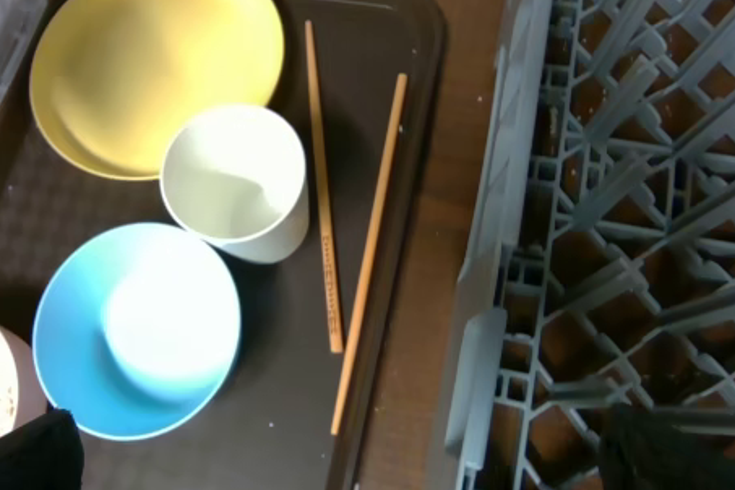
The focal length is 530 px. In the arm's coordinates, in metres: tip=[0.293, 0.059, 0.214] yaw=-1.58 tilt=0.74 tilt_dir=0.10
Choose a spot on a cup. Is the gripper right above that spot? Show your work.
Cup: at (234, 197)
Spot straight below the gripper: (370, 438)
Error right in the picture ≈ -0.085 m
Error up in the picture ≈ 0.148 m
Picture right, in the arm's axes = (cos(yaw), sin(yaw)) = (cos(-1.58), sin(-1.58)) = (-0.009, -1.000)
Picture up, in the arm's axes = (-sin(yaw), cos(yaw)) = (1.000, -0.009)
Move = error right × picture right + error up × picture up = -0.085 × (-0.009, -1.000) + 0.148 × (1.000, -0.009) = (0.149, 0.084) m
Goal = tip + move = (0.293, 0.059) + (0.149, 0.084) = (0.442, 0.143) m
Length of the move = √(0.149² + 0.084²) = 0.171 m
Lined up (within 0.02 m)? 0.171 ≥ 0.02, so no
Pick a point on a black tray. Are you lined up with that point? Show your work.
Black tray: at (234, 485)
Spot straight below the gripper: (370, 438)
Error right in the picture ≈ -0.080 m
Error up in the picture ≈ -0.028 m
Picture right, in the arm's axes = (cos(yaw), sin(yaw)) = (cos(-1.58), sin(-1.58)) = (-0.009, -1.000)
Picture up, in the arm's axes = (-sin(yaw), cos(yaw)) = (1.000, -0.009)
Move = error right × picture right + error up × picture up = -0.080 × (-0.009, -1.000) + (-0.028) × (1.000, -0.009) = (-0.027, 0.080) m
Goal = tip + move = (0.293, 0.059) + (-0.027, 0.080) = (0.266, 0.139) m
Length of the move = √((-0.027)² + 0.080²) = 0.084 m
Lined up (within 0.02 m)? 0.084 ≥ 0.02, so no
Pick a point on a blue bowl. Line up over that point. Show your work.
Blue bowl: at (137, 318)
Spot straight below the gripper: (370, 438)
Error right in the picture ≈ -0.148 m
Error up in the picture ≈ 0.072 m
Picture right, in the arm's axes = (cos(yaw), sin(yaw)) = (cos(-1.58), sin(-1.58)) = (-0.009, -1.000)
Picture up, in the arm's axes = (-sin(yaw), cos(yaw)) = (1.000, -0.009)
Move = error right × picture right + error up × picture up = -0.148 × (-0.009, -1.000) + 0.072 × (1.000, -0.009) = (0.073, 0.147) m
Goal = tip + move = (0.293, 0.059) + (0.073, 0.147) = (0.366, 0.206) m
Length of the move = √(0.073² + 0.147²) = 0.164 m
Lined up to begin with (within 0.02 m)? 0.164 ≥ 0.02, so no
